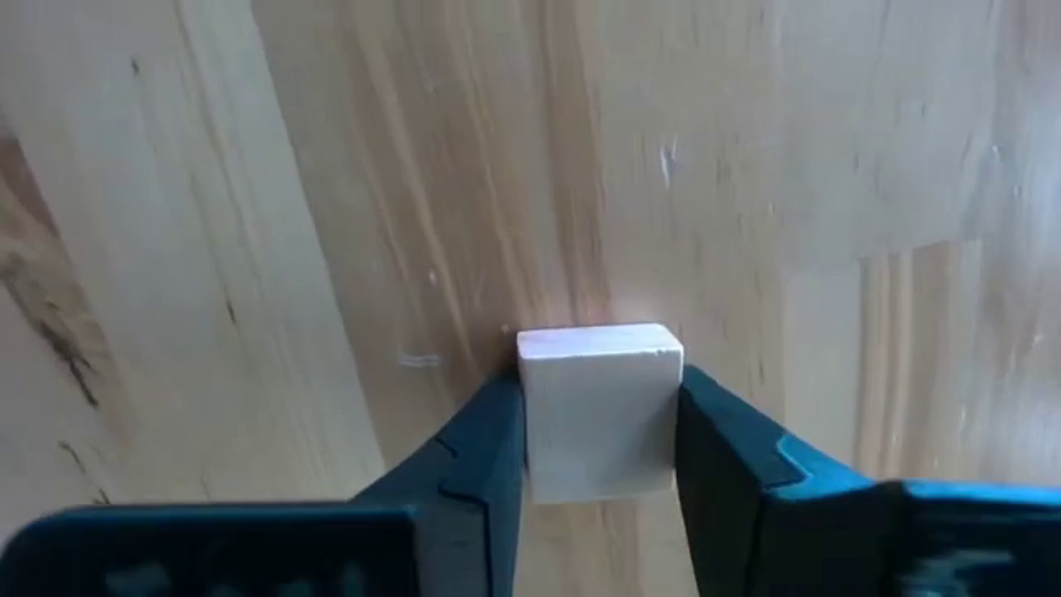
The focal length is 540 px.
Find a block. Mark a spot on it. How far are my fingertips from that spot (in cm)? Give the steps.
Where the fingertips would meet: at (593, 391), depth ≈ 10.9 cm
Block: at (599, 372), depth ≈ 9.4 cm
Ahead = object depth - fingertip depth = 9.4 - 10.9 = -1.5 cm
Right of the fingertips ≈ 0.0 cm
Down from the fingertips ≈ -0.6 cm
Distance = sqrt(ahead^2 + right^2 + down^2) = sqrt((-1.5)^2 + 0.0^2 + (-0.6)^2) = 1.6 cm
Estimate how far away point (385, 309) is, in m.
0.101
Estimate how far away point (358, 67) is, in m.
0.089
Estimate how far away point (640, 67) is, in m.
0.092
